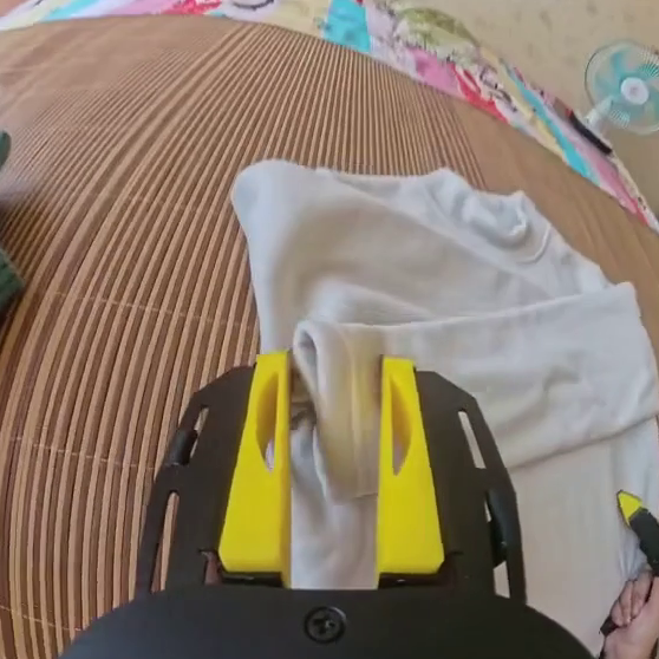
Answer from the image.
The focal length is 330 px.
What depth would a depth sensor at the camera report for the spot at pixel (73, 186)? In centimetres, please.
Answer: Approx. 24.0 centimetres
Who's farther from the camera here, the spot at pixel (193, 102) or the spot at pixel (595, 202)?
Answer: The spot at pixel (595, 202)
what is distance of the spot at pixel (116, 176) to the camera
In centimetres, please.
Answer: Approx. 25.6 centimetres
